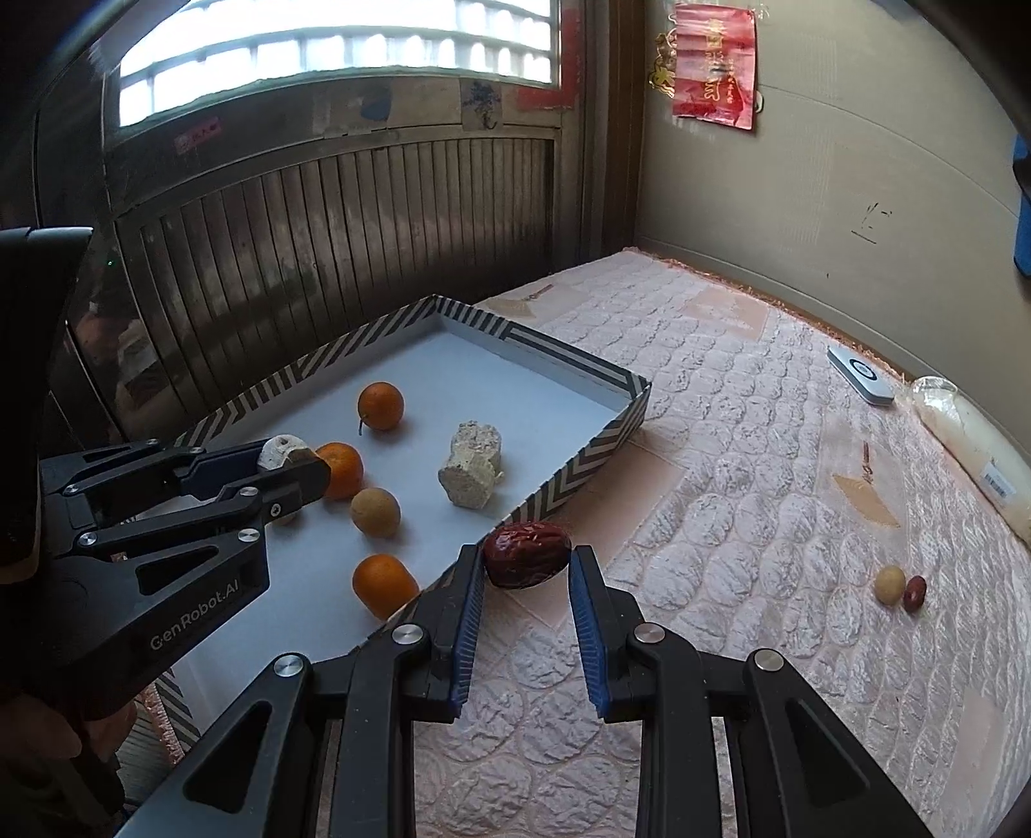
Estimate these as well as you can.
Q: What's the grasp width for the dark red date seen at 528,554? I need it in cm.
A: 2.6 centimetres
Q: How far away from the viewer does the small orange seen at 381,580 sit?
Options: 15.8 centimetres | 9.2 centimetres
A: 15.8 centimetres
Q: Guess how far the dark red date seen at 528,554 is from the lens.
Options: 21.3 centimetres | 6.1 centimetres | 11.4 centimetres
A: 11.4 centimetres
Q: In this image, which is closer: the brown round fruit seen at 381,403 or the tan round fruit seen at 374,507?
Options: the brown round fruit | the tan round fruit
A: the tan round fruit
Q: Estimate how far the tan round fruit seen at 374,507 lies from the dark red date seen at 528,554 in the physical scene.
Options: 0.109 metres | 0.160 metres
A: 0.109 metres
